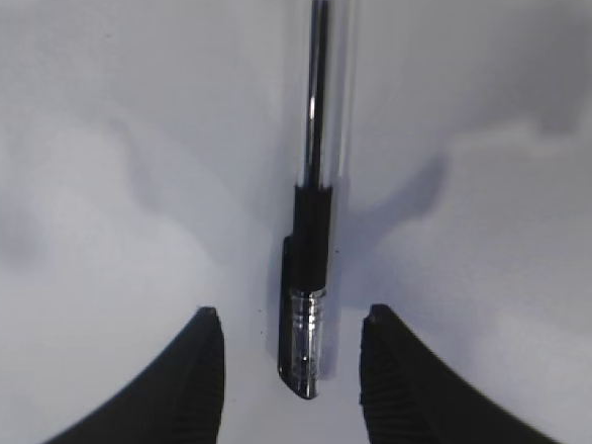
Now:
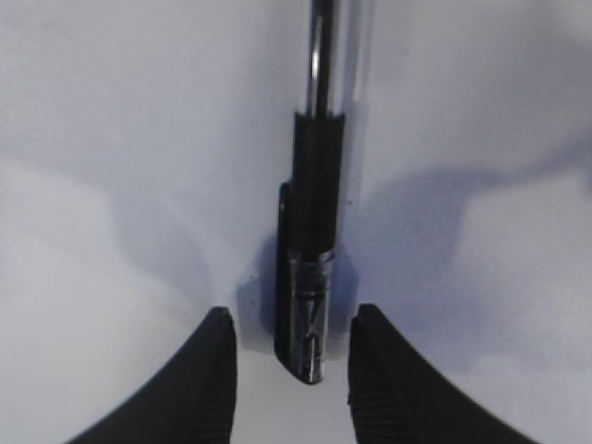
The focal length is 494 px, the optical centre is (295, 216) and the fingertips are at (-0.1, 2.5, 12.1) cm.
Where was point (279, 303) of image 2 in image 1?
[281, 332]
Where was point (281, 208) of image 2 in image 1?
[284, 255]
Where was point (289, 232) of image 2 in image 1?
[290, 273]
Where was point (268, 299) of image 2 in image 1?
[273, 330]
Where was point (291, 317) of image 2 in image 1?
[292, 343]
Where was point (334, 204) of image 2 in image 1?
[325, 252]
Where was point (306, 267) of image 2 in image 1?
[304, 301]
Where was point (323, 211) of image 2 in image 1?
[316, 258]
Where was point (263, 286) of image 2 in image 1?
[268, 319]
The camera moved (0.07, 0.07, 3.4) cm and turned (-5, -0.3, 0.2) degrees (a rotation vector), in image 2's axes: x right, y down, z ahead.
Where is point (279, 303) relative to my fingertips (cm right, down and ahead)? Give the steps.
In image 1: (281, 332)
Lens distortion: small
Corrected for the turn = (281, 332) rotated by (5, 0.3, -0.2) degrees = (284, 287)
Shift in y = 287 - 303 = -16 px
Pixels from centre = 287 - 216 = 71 px
Depth = (focal length * move down - pixels from centre * move ahead) / shift = (494 * 0.07 - 71 * 3.4) / (-16) = (34.58 - 241.4) / (-16) = -206.82 / (-16) = 12.9 cm
Right of the camera = (x - centre x) * depth / focal length = (279 - 295) * 12.9 / 494 = -0.4 cm
Down from the camera = (y - centre y) * depth / focal length = (303 - 216) * 12.9 / 494 = 2.3 cm
Offset = (right, down, depth) - fingertips = (-0.4, 2.3, 12.9) - (-0.1, 2.5, 12.1) = (-0.3, -0.2, 0.8) cm
Between the fingers? maybe
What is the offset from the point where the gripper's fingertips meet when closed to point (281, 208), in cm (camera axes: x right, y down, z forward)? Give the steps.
In image 1: (284, 255)
Lens distortion: small
Corrected for the turn = (284, 255) rotated by (5, 0.3, -0.2) degrees = (287, 212)
Shift in x = 287 - 281 = 6 px, too small to triangulate
Depth by eye: about 11.0 cm
Right of the camera = (x - centre x) * depth / focal length = (281 - 295) * 11.0 / 494 = -0.3 cm
Down from the camera = (y - centre y) * depth / focal length = (208 - 216) * 11.0 / 494 = -0.2 cm
Offset = (right, down, depth) - fingertips = (-0.3, -0.2, 11.0) - (-0.1, 2.5, 12.1) = (-0.2, -2.7, -1.1) cm
Between the fingers? no
